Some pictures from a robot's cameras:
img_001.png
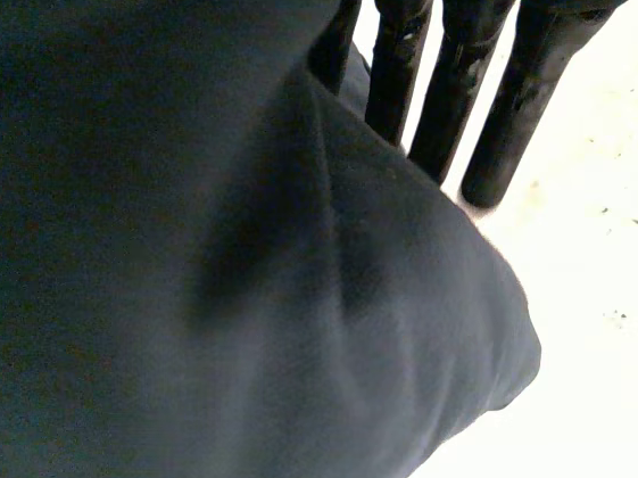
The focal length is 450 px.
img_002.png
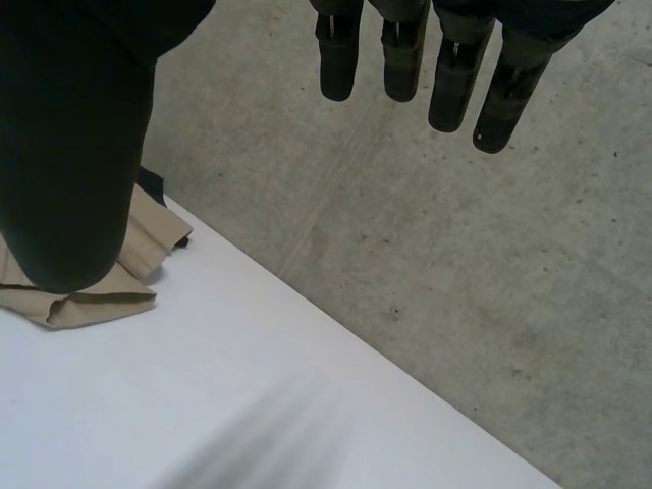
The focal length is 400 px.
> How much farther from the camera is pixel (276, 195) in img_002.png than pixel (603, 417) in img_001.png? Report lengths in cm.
19.8 centimetres
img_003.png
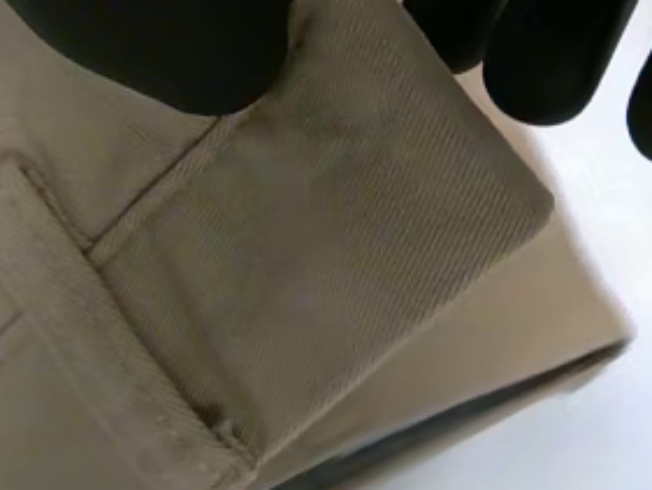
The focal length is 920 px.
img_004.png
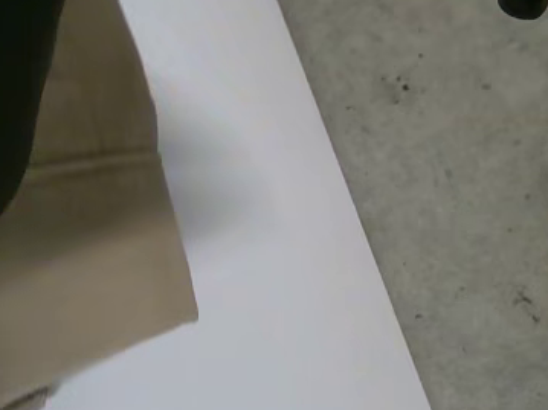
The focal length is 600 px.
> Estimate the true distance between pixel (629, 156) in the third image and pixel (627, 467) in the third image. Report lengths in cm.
16.6 centimetres
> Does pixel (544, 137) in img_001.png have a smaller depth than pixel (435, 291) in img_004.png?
no
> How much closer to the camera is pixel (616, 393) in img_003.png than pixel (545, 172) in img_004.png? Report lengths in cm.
12.0 centimetres
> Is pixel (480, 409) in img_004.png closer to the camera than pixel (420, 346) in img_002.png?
yes
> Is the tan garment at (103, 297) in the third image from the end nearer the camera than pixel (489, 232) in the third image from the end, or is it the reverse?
the tan garment at (103, 297) in the third image from the end
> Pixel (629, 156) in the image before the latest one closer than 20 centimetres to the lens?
no
